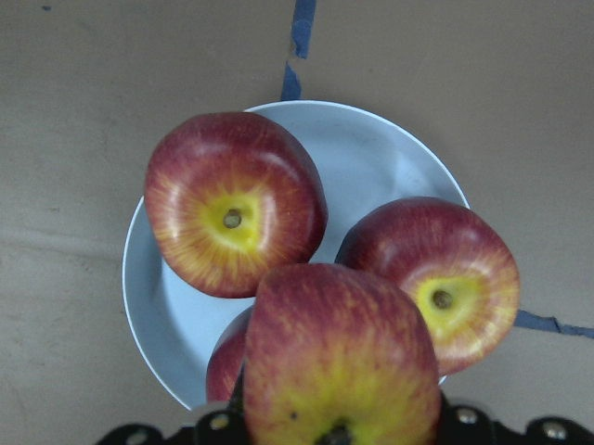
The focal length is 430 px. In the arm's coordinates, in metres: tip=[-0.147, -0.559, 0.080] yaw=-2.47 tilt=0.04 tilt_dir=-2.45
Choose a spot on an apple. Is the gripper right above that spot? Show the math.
Apple: at (236, 201)
Where the gripper would land: (315, 310)
Error right in the image ≈ -0.034 m
Error up in the image ≈ 0.067 m
Image right, in the arm's axes = (cos(yaw), sin(yaw)) = (cos(-2.47), sin(-2.47)) = (-0.783, -0.622)
Image up, in the arm's axes = (-sin(yaw), cos(yaw)) = (0.622, -0.783)
Move = error right × image right + error up × image up = -0.034 × (-0.783, -0.622) + 0.067 × (0.622, -0.783) = (0.068, -0.031) m
Target = tip + move = (-0.147, -0.559) + (0.068, -0.031) = (-0.079, -0.590) m
Distance to move = √(0.068² + (-0.031)²) = 0.075 m
Lined up (within 0.02 m)? 0.075 ≥ 0.02, so no
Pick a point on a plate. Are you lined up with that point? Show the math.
Plate: at (369, 161)
Where the gripper would land: (315, 310)
Error right in the image ≈ 0.029 m
Error up in the image ≈ 0.083 m
Image right, in the arm's axes = (cos(yaw), sin(yaw)) = (cos(-2.47), sin(-2.47)) = (-0.783, -0.622)
Image up, in the arm's axes = (-sin(yaw), cos(yaw)) = (0.622, -0.783)
Move = error right × image right + error up × image up = 0.029 × (-0.783, -0.622) + 0.083 × (0.622, -0.783) = (0.029, -0.083) m
Target = tip + move = (-0.147, -0.559) + (0.029, -0.083) = (-0.118, -0.642) m
Distance to move = √(0.029² + (-0.083)²) = 0.088 m
Lined up (within 0.02 m)? 0.088 ≥ 0.02, so no
